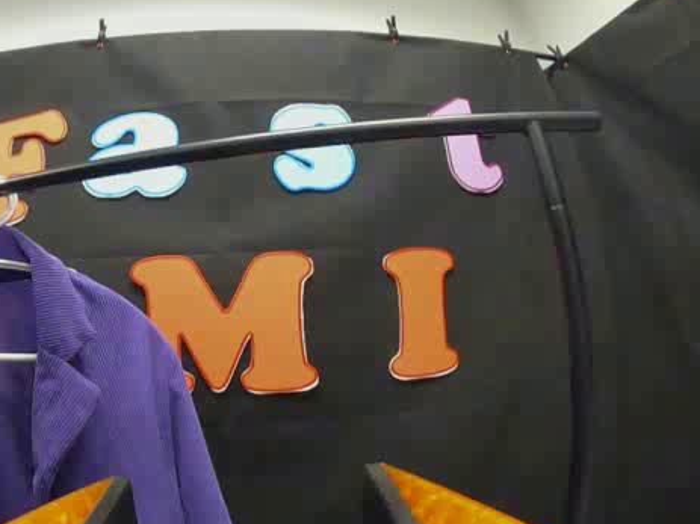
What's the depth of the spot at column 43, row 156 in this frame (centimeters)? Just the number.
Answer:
87.0
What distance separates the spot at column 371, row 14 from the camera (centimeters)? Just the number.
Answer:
177.7
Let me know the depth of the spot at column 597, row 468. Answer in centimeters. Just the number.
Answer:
107.9
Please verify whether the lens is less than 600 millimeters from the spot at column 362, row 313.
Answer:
no
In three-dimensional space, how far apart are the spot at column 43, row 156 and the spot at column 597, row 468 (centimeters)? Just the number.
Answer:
162.8
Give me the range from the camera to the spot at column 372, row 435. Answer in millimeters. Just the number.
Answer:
931
